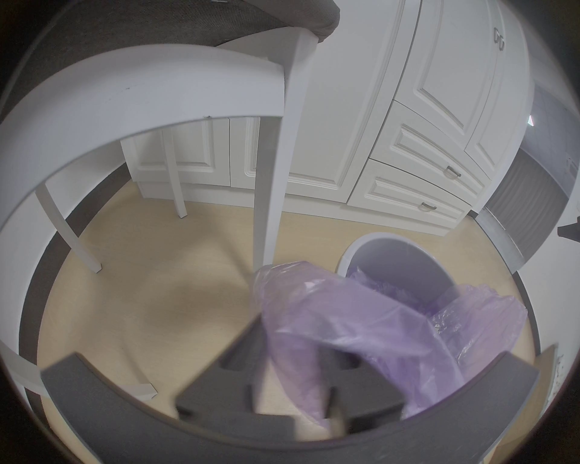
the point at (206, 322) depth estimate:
27.9 centimetres.
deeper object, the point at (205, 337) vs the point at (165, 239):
The point at (165, 239).
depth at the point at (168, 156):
31.2 centimetres.
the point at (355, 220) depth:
61.4 centimetres.
